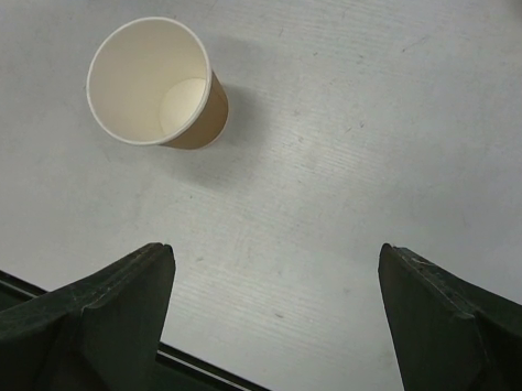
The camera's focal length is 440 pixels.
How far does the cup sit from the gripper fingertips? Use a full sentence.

Distance from the claw tips to the cup is estimated at 25 cm.

